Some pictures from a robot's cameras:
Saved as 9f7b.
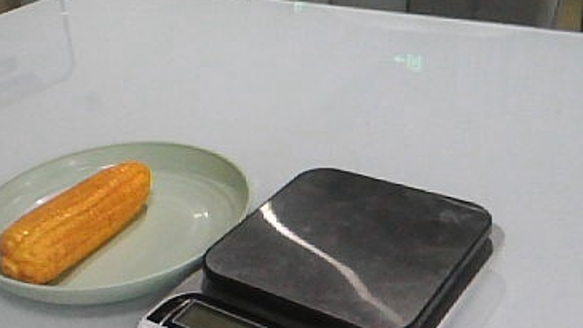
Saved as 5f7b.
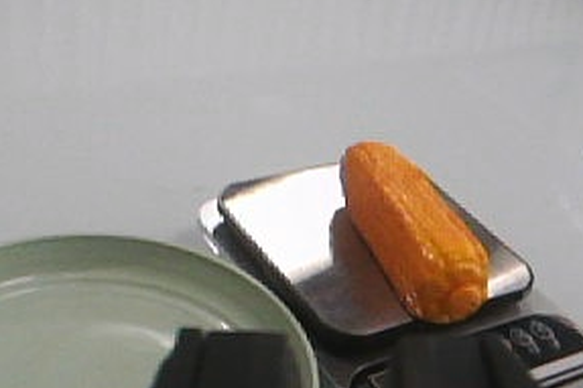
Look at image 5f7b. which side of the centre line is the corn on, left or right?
right

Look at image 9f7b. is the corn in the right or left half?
left

